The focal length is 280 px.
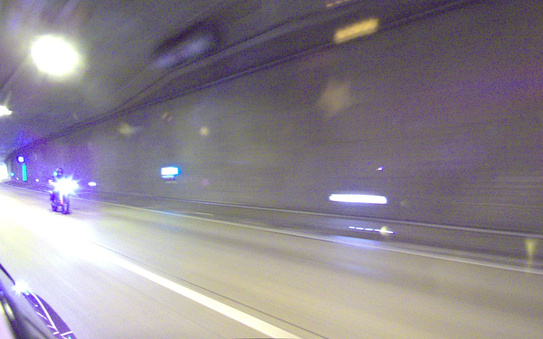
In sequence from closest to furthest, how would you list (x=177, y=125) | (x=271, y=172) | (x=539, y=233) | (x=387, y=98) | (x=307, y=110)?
(x=539, y=233) → (x=387, y=98) → (x=307, y=110) → (x=271, y=172) → (x=177, y=125)

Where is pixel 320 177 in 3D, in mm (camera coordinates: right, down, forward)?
(1532, 250, 8099)

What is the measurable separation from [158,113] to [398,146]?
11.2 metres

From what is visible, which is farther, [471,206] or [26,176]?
[26,176]

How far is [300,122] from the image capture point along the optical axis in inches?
334

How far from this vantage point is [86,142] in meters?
20.7

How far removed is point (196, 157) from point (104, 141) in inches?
405

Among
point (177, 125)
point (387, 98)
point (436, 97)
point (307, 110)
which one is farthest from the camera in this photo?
point (177, 125)

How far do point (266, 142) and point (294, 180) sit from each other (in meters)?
1.65

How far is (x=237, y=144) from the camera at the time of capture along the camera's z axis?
33.8 feet

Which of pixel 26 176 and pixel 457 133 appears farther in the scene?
pixel 26 176

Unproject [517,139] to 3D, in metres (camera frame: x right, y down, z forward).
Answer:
(4.77, -0.53, 5.37)

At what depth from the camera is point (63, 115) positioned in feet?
60.9

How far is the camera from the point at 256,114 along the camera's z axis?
31.5 ft

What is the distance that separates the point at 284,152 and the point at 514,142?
18.0 ft

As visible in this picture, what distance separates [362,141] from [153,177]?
10860 mm

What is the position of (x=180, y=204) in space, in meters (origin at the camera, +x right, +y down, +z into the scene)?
(-3.59, 1.46, 11.71)

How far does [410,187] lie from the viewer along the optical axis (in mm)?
6638

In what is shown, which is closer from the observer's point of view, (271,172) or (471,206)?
(471,206)

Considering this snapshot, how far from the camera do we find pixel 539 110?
16.9 feet

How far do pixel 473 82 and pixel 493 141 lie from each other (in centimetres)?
122

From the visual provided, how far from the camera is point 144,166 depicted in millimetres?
14958

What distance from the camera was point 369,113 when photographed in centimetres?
712
